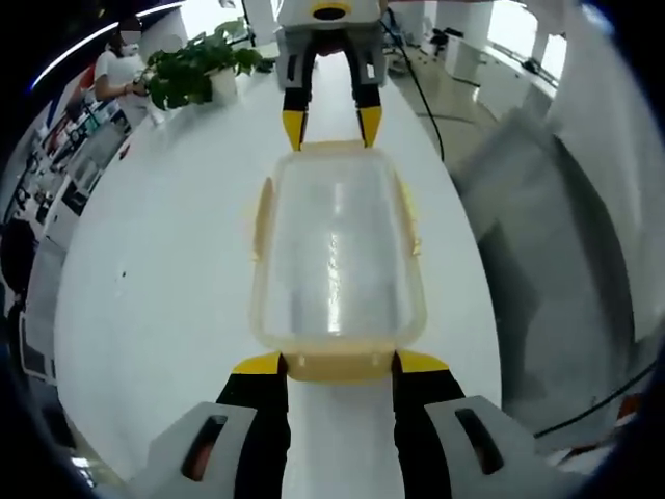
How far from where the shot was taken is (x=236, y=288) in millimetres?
249

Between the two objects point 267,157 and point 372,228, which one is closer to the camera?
point 372,228

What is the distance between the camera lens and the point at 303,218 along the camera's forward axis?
228mm

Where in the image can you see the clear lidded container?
[337, 255]

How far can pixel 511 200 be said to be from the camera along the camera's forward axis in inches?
9.32

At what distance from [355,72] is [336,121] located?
0.256 m

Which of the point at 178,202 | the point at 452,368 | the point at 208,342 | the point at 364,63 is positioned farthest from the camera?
the point at 178,202

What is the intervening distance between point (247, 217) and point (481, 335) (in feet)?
1.128

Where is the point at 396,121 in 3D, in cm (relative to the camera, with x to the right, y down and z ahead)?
(12.0, -26.5, 38.7)

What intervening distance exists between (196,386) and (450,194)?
0.440 metres

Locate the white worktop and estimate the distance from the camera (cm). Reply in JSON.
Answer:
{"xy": [166, 270], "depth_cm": 26.4}

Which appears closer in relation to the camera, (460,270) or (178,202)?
(460,270)

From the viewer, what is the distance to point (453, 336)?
8.32 inches

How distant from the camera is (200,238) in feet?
0.934

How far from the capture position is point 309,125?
1.277 ft

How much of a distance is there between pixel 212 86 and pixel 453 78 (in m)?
3.675

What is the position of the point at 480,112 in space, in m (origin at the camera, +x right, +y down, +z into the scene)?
(1.698, -1.636, 1.838)

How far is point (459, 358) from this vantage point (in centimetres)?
19.9

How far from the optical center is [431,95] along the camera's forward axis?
195.9cm
